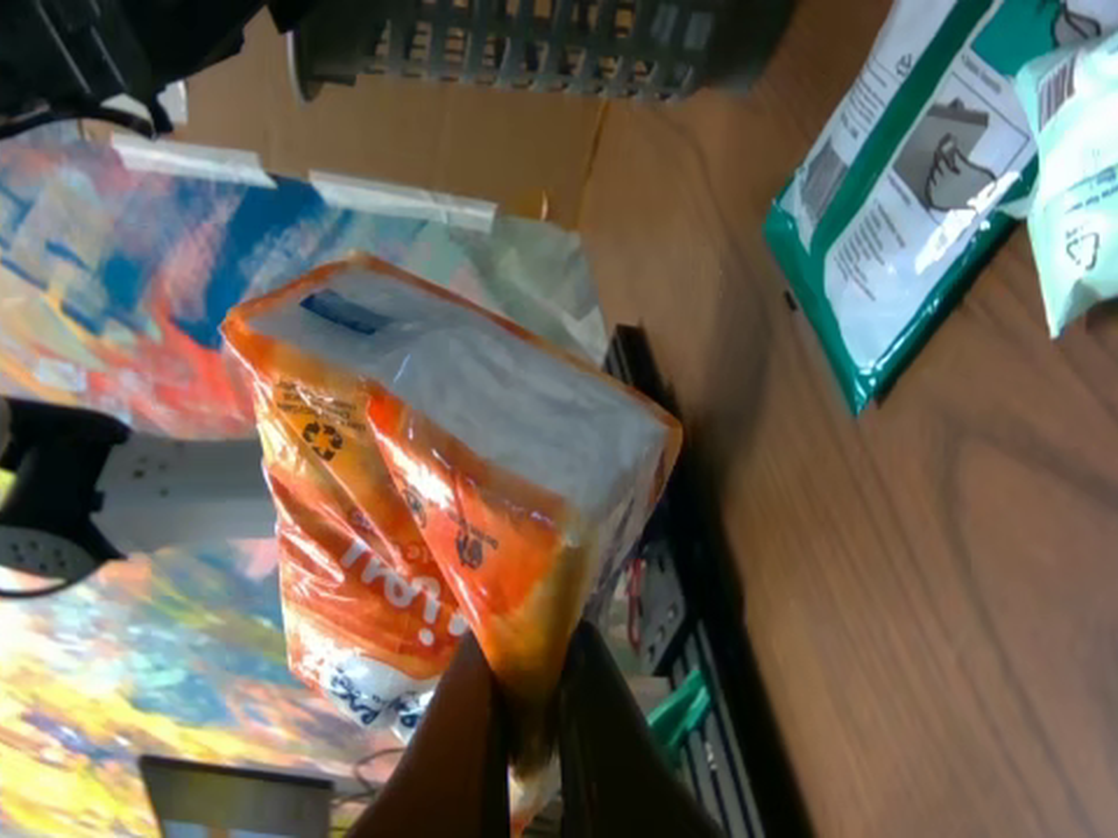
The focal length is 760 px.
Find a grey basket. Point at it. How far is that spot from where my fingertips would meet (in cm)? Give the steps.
Where the fingertips would meet: pixel (515, 693), depth ≈ 9.5 cm
Grey basket: pixel (651, 50), depth ≈ 43.6 cm
Ahead = object depth - fingertip depth = 43.6 - 9.5 = 34.1 cm
Right of the fingertips ≈ 7.8 cm
Down from the fingertips ≈ -24.7 cm
Straight-line distance = √(ahead² + right² + down²) = √(34.1² + 7.8² + (-24.7)²) = 42.8 cm
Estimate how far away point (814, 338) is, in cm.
35.8
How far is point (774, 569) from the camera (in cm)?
36.9
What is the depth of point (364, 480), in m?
0.09
